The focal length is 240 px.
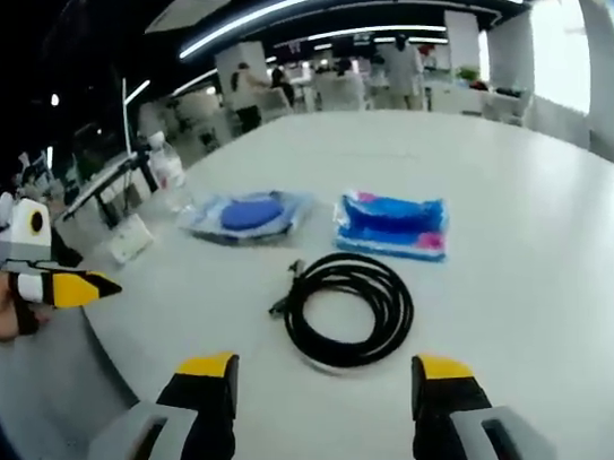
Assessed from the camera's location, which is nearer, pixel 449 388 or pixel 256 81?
pixel 449 388

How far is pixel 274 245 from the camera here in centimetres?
30.7

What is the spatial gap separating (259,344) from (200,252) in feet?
0.62

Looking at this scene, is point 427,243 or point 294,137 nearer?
point 427,243

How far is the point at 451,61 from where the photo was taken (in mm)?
3607

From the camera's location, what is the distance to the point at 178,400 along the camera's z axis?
5.4cm

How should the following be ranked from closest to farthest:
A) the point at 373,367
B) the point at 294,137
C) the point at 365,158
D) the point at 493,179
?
the point at 373,367
the point at 493,179
the point at 365,158
the point at 294,137

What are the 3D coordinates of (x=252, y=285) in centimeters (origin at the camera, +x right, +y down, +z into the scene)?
(-6.1, 6.1, 25.7)

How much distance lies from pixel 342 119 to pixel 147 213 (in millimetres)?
751

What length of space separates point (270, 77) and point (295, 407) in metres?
3.46

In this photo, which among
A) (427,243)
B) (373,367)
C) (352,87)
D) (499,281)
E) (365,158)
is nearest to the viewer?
(373,367)

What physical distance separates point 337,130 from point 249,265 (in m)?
0.59

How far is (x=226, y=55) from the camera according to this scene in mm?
3568

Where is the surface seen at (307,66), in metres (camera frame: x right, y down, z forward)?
(-0.034, -2.449, 2.954)

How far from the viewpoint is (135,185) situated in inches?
60.56

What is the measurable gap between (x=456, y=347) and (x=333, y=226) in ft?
0.69

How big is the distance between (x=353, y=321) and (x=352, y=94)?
2720 mm

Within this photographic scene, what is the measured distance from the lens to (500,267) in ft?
0.65

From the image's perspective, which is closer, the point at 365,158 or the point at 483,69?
the point at 365,158

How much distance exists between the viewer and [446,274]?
0.21 meters

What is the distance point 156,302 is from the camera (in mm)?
262

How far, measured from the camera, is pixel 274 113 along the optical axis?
111.05 inches

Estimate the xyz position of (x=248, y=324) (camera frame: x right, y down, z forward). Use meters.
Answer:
(-0.058, 0.092, 0.216)
